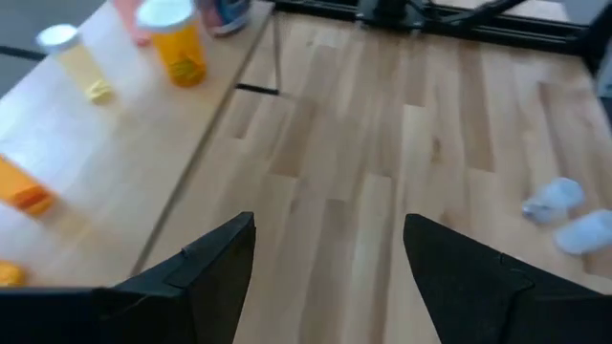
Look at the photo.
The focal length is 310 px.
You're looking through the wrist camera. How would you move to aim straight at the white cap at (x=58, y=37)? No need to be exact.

0.20m to the left, 0.07m up

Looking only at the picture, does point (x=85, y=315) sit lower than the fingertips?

Yes

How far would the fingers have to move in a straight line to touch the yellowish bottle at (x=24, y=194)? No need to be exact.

About 0.23m

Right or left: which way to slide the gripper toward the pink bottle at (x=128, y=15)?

Left

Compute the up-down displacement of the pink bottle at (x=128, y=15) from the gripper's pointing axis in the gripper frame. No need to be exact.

0.10m up

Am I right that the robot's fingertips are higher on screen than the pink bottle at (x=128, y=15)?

No

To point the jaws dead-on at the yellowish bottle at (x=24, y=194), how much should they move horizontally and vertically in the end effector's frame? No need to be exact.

0.21m to the left, 0.03m down

